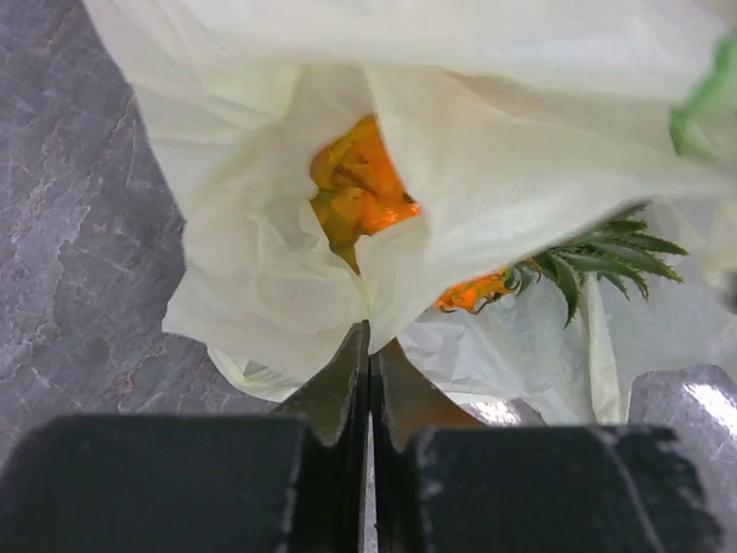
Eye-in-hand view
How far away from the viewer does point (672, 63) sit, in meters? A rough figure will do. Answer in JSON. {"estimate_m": 0.09}
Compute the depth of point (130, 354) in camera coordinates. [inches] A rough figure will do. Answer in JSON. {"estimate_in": 9}
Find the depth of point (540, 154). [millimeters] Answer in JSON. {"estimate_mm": 101}
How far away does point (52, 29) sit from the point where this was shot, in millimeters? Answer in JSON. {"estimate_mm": 246}
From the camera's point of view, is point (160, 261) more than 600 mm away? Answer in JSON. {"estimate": false}
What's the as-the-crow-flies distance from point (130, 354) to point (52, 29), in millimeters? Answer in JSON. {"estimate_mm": 173}
